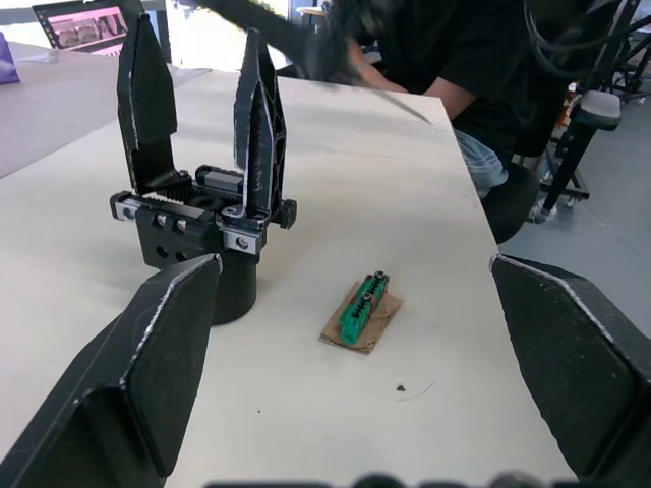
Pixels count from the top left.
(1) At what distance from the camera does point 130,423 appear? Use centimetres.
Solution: 6.0 cm or so.
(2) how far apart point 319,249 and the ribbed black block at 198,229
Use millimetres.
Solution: Estimated: 113 mm.
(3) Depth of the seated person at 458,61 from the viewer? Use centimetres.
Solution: Maybe 84.2 cm.
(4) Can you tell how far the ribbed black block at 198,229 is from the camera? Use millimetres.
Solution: Estimated at 168 mm.
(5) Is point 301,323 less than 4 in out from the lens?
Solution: No.
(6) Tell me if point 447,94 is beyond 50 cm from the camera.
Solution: Yes.
